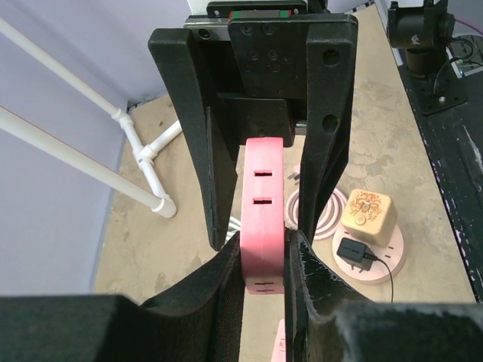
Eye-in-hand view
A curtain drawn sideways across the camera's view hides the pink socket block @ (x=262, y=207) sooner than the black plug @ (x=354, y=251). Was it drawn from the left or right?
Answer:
left
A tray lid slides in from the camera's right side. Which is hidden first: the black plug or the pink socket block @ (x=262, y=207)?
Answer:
the black plug
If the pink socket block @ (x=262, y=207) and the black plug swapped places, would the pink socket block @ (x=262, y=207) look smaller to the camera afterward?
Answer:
yes
